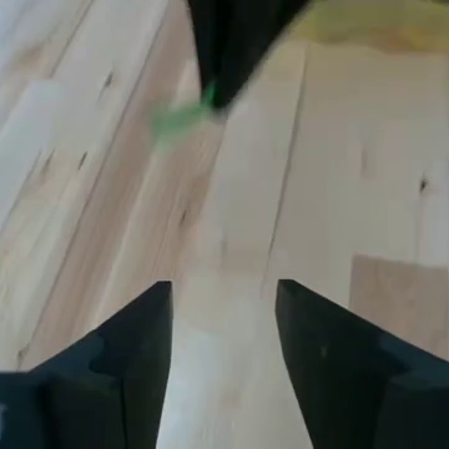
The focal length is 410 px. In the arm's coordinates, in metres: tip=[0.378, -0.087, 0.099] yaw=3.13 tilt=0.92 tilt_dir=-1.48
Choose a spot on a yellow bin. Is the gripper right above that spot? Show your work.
Yellow bin: at (442, 25)
Going straight down, the gripper lands at: (242, 380)
Gap right in the image ≈ 0.149 m
Gap up in the image ≈ 0.214 m
Image right, in the arm's axes = (cos(yaw), sin(yaw)) = (cos(3.13), sin(3.13)) = (-1.000, 0.012)
Image up, in the arm's axes = (-sin(yaw), cos(yaw)) = (-0.012, -1.000)
Move = gap right · image right + gap up · image up = 0.149 · (-1.000, 0.012) + 0.214 · (-0.012, -1.000) = (-0.152, -0.212) m
New position = tip + move = (0.378, -0.087) + (-0.152, -0.212) = (0.226, -0.299) m
Distance to move = √((-0.152)² + (-0.212)²) = 0.261 m
Lined up (within 0.02 m)? 0.261 ≥ 0.02, so no
